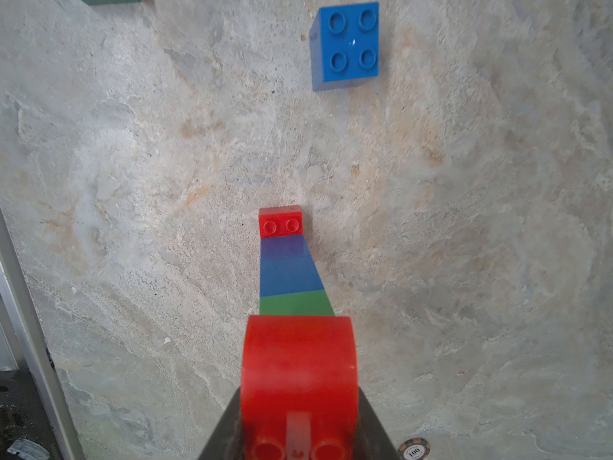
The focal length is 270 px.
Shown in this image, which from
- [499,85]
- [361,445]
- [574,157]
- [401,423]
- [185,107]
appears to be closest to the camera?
[361,445]

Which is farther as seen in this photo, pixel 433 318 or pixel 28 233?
pixel 433 318

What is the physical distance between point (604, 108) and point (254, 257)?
0.299m

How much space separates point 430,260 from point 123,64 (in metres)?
0.272

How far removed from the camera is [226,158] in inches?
7.80

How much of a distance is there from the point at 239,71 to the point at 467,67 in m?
0.162

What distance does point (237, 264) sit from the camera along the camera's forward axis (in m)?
0.224

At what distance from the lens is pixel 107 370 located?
0.241m

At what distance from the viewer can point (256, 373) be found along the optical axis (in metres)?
0.072

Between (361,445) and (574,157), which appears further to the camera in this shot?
(574,157)

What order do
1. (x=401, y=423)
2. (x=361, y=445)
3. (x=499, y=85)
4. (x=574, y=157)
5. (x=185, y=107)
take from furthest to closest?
(x=401, y=423)
(x=574, y=157)
(x=499, y=85)
(x=185, y=107)
(x=361, y=445)

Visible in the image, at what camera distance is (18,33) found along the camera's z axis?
0.163 metres

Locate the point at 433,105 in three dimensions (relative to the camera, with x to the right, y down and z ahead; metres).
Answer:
(0.093, -0.086, 0.207)

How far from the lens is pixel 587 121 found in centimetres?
22.5

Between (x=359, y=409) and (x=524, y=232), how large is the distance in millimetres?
254

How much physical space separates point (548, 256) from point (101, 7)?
0.394 meters

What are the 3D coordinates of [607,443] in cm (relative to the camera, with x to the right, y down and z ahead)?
(40.9, 27.0, 37.0)

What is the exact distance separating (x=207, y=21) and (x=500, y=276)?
30.9 centimetres

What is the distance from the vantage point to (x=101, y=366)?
239 mm

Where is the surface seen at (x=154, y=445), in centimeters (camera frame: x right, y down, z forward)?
(-16.2, 21.4, 27.5)

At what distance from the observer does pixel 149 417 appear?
0.263m

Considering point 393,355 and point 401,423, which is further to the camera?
point 401,423

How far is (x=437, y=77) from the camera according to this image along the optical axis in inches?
7.91
